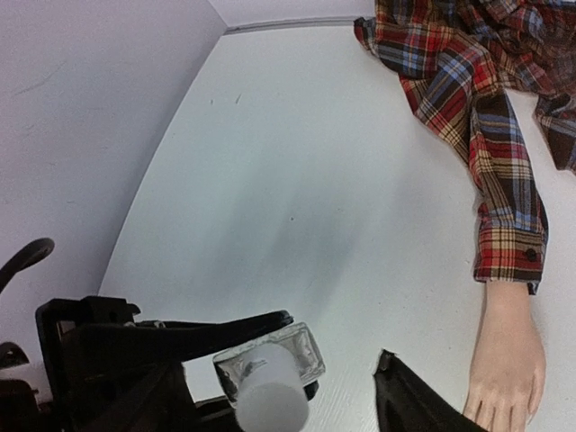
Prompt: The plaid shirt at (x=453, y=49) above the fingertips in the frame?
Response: yes

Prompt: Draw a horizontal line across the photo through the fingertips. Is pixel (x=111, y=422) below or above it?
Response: below

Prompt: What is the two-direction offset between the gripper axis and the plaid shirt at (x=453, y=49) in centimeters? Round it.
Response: right by 21, then up by 14

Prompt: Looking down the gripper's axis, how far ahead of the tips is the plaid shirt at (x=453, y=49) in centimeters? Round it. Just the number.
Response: 30

